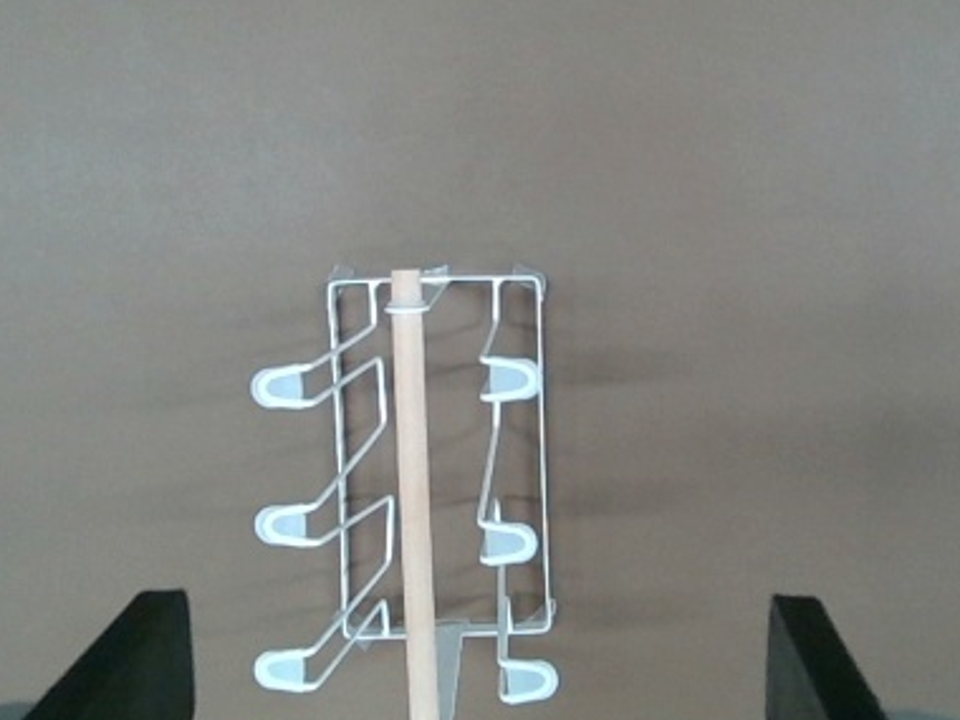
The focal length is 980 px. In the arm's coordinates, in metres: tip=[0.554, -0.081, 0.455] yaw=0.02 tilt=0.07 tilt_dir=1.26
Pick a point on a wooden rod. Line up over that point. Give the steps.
Wooden rod: pixel (408, 279)
Spot straight below the gripper: (506, 402)
Error right in the picture ≈ -0.043 m
Error up in the picture ≈ 0.059 m
Picture right, in the arm's axes = (cos(yaw), sin(yaw)) = (cos(0.02), sin(0.02)) = (1.000, 0.020)
Picture up, in the arm's axes = (-sin(yaw), cos(yaw)) = (-0.020, 1.000)
Move = error right × picture right + error up × picture up = -0.043 × (1.000, 0.020) + 0.059 × (-0.020, 1.000) = (-0.044, 0.058) m
Goal = tip + move = (0.554, -0.081) + (-0.044, 0.058) = (0.510, -0.023) m
Length of the move = √((-0.044)² + 0.058²) = 0.073 m
Already lined up (within 0.02 m)? 0.073 ≥ 0.02, so no
